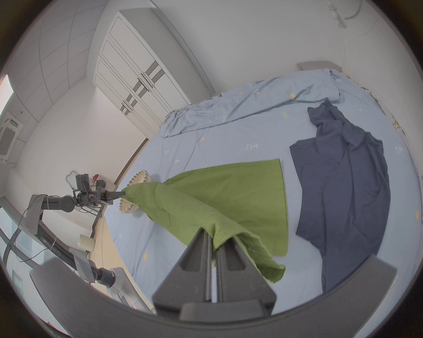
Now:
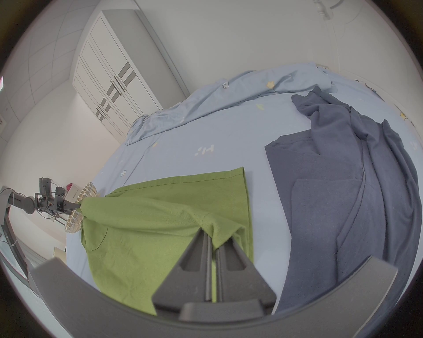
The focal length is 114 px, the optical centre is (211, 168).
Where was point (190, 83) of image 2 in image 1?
[213, 78]
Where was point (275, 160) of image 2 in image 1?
[294, 154]
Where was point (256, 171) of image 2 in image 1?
[285, 160]
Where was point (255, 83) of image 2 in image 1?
[281, 93]
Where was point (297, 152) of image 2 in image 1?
[306, 151]
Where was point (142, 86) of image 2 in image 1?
[171, 83]
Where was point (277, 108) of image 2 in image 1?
[297, 118]
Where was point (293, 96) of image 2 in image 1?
[308, 108]
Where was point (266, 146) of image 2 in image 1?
[290, 147]
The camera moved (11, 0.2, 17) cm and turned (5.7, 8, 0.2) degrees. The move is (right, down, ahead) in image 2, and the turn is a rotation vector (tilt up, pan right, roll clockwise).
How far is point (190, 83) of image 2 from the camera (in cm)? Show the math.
Same point in image 1: (213, 78)
Lens distortion: too large to triangulate
Depth by eye ≈ 125.3 cm
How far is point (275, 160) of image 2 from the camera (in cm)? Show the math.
Same point in image 1: (294, 154)
Lens distortion: too large to triangulate
Depth by eye ≈ 17.1 cm
